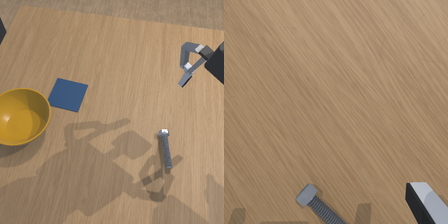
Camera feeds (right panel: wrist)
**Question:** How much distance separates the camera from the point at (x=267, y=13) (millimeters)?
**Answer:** 217

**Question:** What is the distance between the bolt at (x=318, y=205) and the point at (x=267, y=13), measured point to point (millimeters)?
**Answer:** 182

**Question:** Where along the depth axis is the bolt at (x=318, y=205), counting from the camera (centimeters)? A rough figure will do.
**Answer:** 21

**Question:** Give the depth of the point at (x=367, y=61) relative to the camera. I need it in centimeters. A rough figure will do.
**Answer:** 21

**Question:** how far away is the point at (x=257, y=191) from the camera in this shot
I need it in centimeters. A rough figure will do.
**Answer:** 24

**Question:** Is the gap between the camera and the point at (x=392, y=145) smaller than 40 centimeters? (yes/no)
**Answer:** yes

